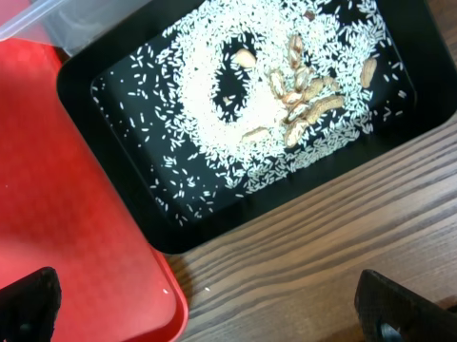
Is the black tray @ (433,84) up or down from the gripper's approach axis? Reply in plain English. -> Move up.
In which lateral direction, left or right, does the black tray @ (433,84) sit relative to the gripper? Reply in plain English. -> My answer: right.
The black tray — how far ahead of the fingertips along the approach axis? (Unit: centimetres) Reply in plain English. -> 17.3cm from the fingertips.
